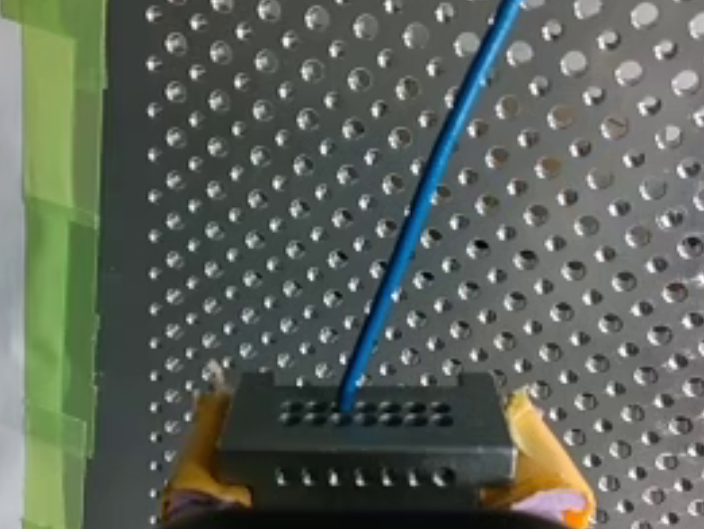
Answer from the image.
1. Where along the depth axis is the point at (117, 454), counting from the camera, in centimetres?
About 45.4 cm
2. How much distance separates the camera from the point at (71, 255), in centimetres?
About 40.6 cm
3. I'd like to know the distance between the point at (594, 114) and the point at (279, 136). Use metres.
About 0.129 m
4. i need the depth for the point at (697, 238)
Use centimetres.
About 32.0 cm
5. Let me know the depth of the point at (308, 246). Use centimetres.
About 36.6 cm
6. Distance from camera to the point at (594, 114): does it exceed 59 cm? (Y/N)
N
